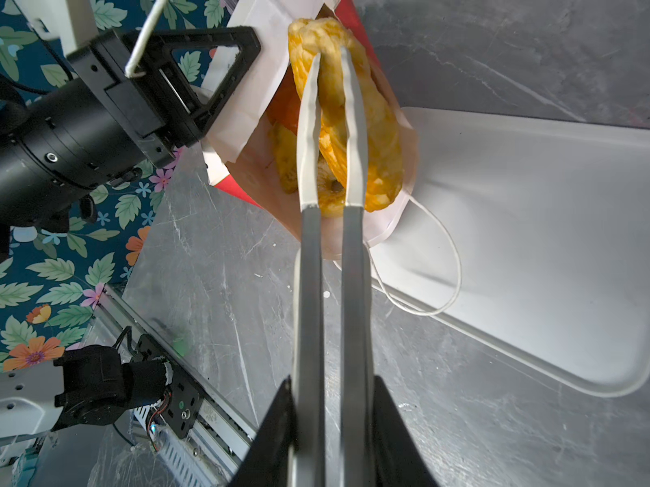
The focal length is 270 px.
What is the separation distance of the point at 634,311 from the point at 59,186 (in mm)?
437

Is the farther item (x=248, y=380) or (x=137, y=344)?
(x=137, y=344)

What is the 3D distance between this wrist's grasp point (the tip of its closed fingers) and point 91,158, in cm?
19.5

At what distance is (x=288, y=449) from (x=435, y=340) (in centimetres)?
26.5

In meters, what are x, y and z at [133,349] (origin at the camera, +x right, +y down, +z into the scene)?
(-0.370, 0.192, 0.545)

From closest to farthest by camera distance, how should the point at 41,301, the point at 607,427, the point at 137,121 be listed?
1. the point at 137,121
2. the point at 607,427
3. the point at 41,301

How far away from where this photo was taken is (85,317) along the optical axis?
649 millimetres

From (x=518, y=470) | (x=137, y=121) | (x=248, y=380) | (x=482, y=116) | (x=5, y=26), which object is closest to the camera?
(x=137, y=121)

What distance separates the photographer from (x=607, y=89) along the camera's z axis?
265mm

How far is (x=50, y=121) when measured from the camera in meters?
0.165

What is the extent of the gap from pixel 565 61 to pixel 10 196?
0.496m

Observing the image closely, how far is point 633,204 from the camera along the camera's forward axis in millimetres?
235

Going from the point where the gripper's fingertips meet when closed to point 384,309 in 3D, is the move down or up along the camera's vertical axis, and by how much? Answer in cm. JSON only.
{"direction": "down", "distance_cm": 2.5}

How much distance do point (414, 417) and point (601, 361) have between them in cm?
16.9

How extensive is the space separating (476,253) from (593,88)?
19.8 centimetres

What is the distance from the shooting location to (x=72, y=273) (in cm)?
61.0

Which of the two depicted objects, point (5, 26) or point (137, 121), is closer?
point (137, 121)

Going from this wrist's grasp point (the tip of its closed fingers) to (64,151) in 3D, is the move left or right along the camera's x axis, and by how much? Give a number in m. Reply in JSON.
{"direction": "left", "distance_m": 0.159}

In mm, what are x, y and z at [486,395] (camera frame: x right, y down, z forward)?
(154, 135, 262)

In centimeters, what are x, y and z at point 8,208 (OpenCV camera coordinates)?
(-19.5, -2.0, 17.3)

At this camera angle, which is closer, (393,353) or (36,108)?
(36,108)

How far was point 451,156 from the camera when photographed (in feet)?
1.060

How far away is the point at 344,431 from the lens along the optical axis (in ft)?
0.221

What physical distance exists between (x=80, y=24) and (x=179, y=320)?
44.6cm

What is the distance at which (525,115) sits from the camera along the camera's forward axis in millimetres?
296

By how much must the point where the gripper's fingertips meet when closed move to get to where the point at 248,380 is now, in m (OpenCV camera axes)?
(-0.110, 0.137, 0.306)

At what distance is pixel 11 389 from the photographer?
306mm
